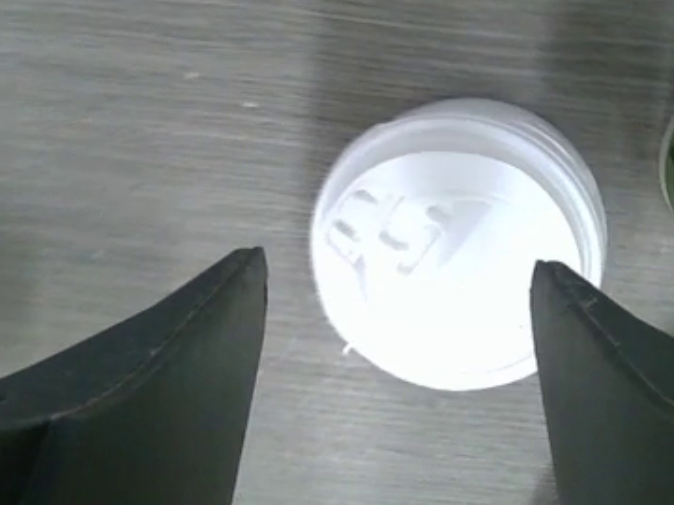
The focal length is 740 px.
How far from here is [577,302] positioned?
0.12 metres

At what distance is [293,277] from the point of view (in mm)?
260

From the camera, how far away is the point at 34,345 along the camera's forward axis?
0.28 meters

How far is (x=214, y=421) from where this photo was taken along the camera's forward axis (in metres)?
0.12

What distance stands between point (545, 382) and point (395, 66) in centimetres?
13.7

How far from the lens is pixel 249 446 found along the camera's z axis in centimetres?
27.5

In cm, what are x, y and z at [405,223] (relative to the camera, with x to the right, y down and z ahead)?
(2.0, -0.9, 21.6)

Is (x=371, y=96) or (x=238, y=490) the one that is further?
(x=238, y=490)

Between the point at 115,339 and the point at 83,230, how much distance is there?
0.568ft

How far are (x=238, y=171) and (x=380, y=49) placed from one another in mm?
64

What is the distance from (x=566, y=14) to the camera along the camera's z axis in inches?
9.10

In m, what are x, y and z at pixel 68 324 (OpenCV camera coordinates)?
(-0.094, 0.025, 0.273)

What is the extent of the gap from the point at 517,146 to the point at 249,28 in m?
0.10

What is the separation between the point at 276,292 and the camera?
262 mm

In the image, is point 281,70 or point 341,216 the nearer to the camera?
point 341,216

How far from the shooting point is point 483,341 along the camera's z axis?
224 millimetres

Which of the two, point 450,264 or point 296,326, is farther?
point 296,326
